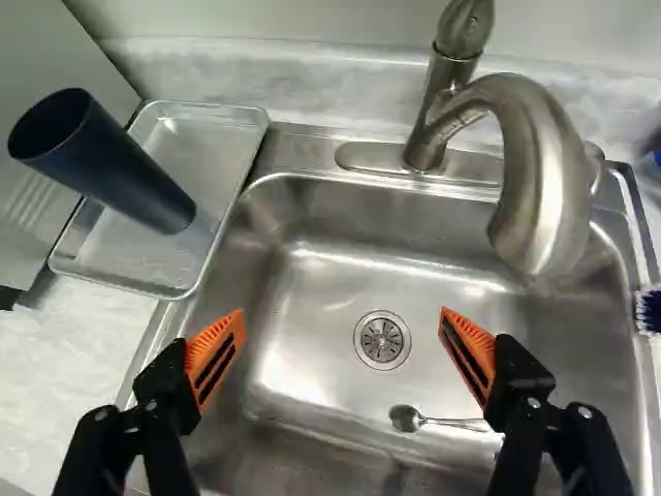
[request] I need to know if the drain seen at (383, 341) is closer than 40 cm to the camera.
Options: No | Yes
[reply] No
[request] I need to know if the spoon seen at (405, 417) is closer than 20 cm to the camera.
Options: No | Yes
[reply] No
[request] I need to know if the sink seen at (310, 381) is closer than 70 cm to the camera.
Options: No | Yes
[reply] Yes
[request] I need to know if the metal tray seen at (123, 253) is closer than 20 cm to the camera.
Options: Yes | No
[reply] No
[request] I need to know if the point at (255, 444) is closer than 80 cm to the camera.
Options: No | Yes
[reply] Yes
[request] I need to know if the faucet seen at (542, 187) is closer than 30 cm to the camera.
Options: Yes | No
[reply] Yes
